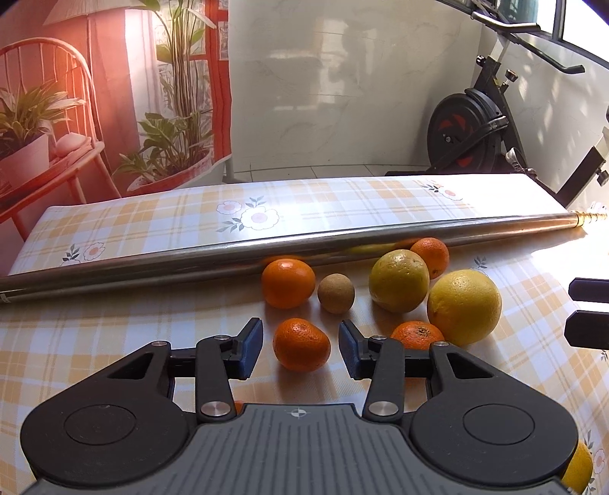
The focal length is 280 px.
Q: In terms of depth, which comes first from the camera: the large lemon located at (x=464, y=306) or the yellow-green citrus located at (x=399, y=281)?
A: The large lemon
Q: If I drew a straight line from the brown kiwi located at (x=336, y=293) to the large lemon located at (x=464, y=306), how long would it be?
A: 9.1 cm
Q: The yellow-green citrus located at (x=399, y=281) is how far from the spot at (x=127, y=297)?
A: 21.1 cm
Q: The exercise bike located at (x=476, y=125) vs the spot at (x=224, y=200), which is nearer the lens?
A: The spot at (x=224, y=200)
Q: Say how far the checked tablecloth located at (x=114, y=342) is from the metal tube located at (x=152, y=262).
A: 6.9 cm
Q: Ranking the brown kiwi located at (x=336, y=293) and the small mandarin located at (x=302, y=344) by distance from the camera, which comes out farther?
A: The brown kiwi
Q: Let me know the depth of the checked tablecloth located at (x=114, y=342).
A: 17.3 cm
